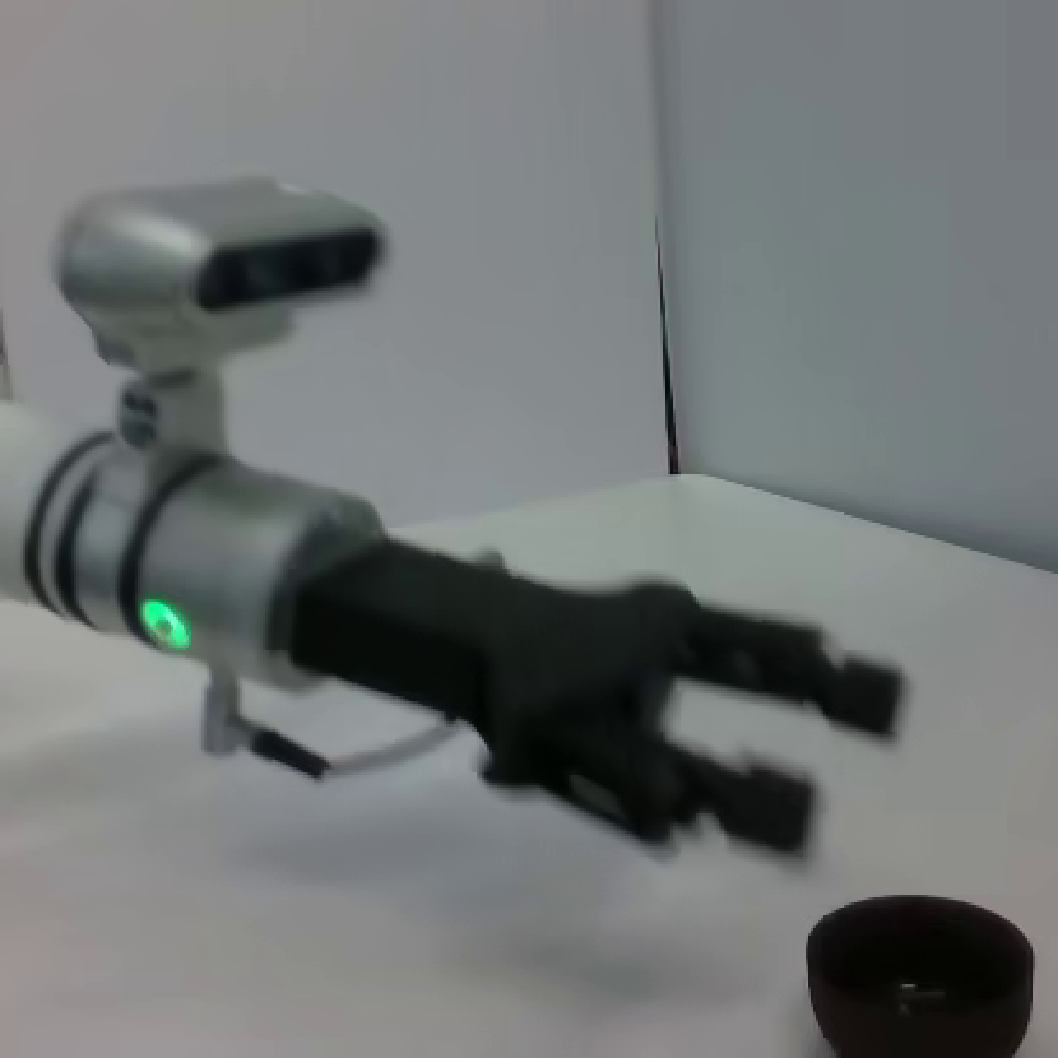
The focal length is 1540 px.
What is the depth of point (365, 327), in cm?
88.6
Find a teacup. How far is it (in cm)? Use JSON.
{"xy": [921, 975], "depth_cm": 37.0}
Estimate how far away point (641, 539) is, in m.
0.85
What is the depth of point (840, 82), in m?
0.81
